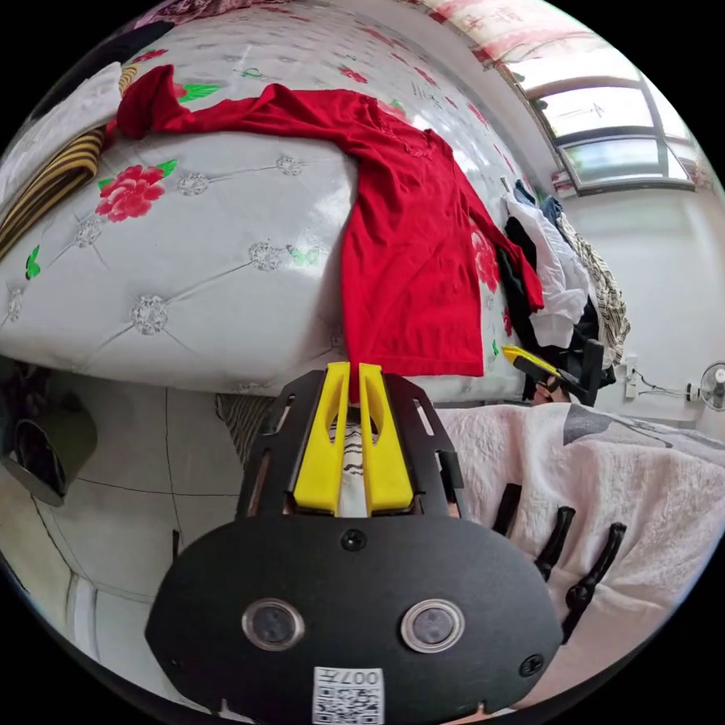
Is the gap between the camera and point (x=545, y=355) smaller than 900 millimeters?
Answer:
yes
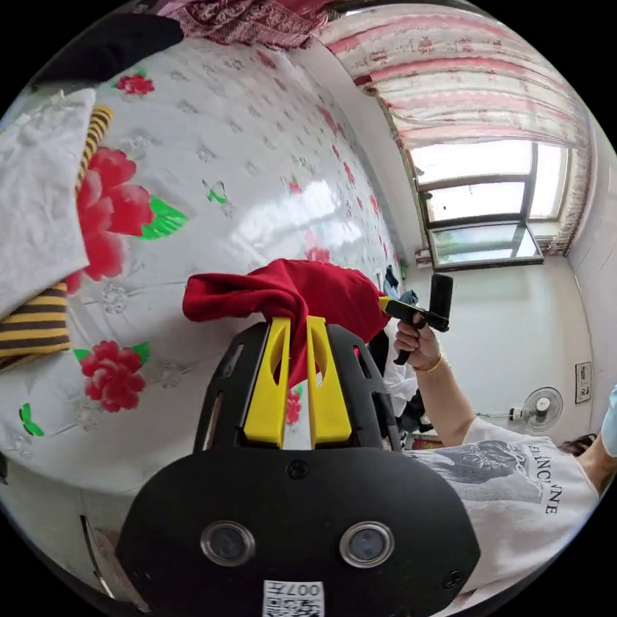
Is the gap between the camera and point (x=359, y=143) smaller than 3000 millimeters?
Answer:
yes
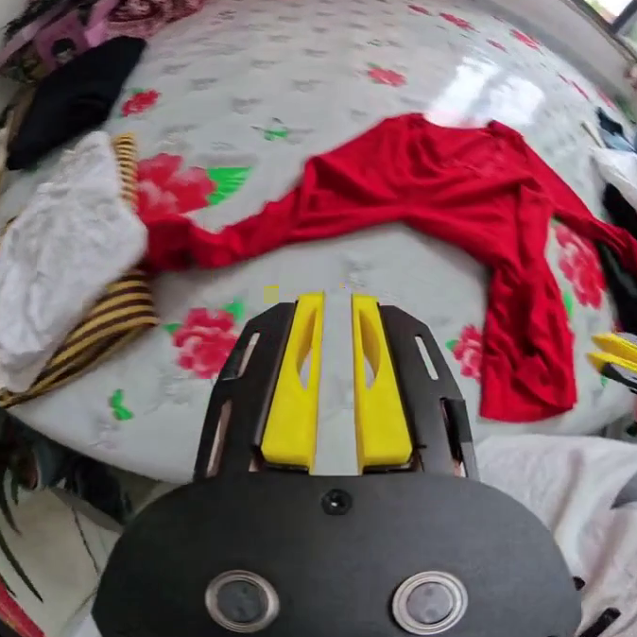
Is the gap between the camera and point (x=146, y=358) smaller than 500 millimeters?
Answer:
yes
